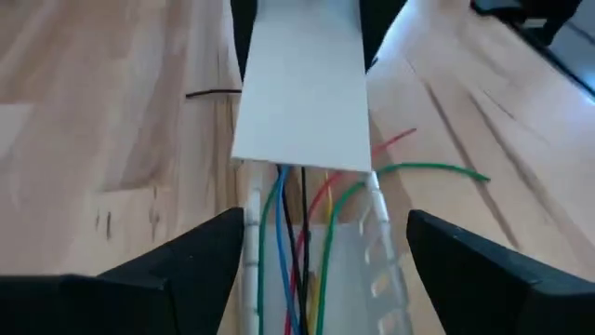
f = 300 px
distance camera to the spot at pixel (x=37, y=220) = 146 millimeters
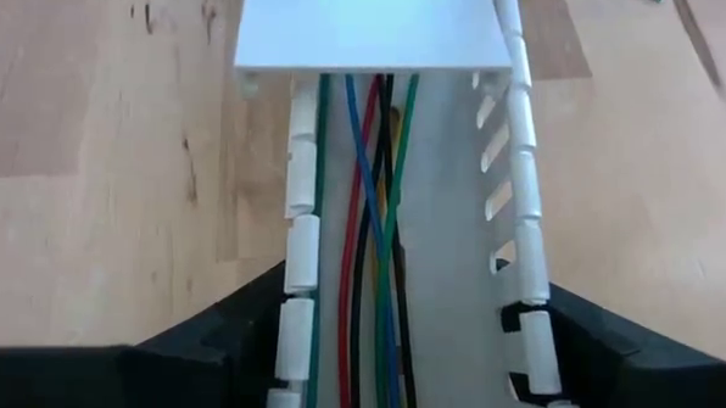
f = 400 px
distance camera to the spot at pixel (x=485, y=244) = 114 millimeters
